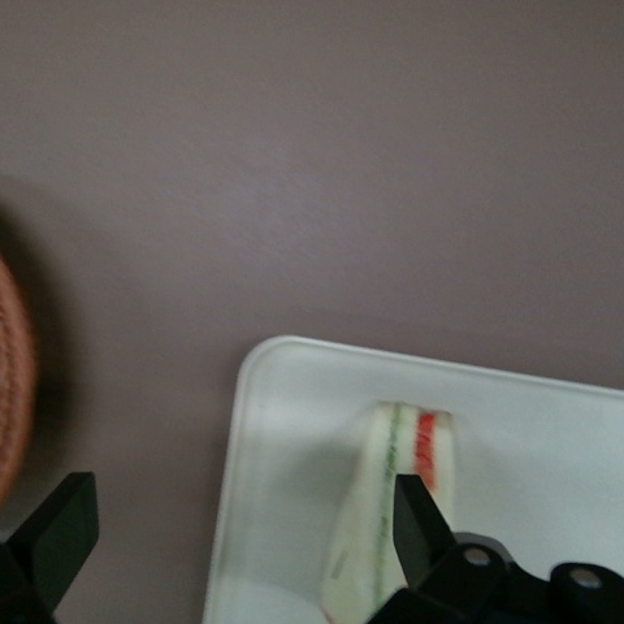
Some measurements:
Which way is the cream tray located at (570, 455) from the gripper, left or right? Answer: right
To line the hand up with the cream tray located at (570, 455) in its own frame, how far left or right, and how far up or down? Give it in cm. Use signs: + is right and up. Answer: (19.5, -6.1)
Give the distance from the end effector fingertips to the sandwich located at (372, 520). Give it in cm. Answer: 13.9
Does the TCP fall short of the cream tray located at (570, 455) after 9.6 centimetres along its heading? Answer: Yes.
